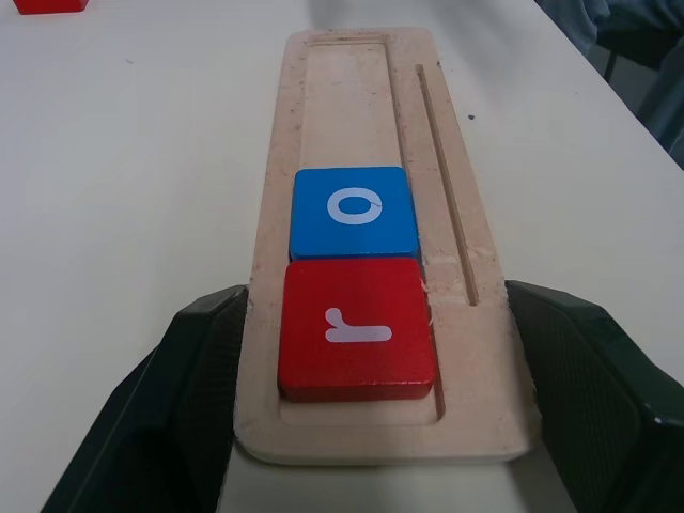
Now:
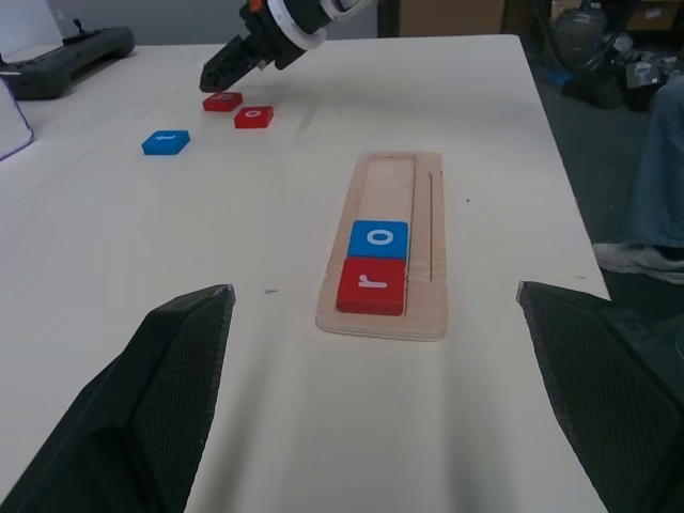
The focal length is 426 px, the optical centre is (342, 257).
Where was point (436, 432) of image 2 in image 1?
out of view
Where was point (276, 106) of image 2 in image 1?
out of view
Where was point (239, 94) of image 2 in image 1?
out of view
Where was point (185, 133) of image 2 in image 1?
out of view
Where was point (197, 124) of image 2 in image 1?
out of view
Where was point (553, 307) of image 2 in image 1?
on the gripper
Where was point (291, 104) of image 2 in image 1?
out of view
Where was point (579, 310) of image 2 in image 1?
on the gripper
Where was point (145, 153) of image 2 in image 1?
out of view
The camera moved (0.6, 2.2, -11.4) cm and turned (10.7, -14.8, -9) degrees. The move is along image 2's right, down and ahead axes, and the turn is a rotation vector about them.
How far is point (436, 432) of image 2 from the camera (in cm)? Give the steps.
Match in image 1: out of view, so can't triangulate
Depth by eye ≈ 17.6 cm
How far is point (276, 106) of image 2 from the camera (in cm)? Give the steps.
Match in image 1: out of view, so can't triangulate
Depth by eye ≈ 46.9 cm
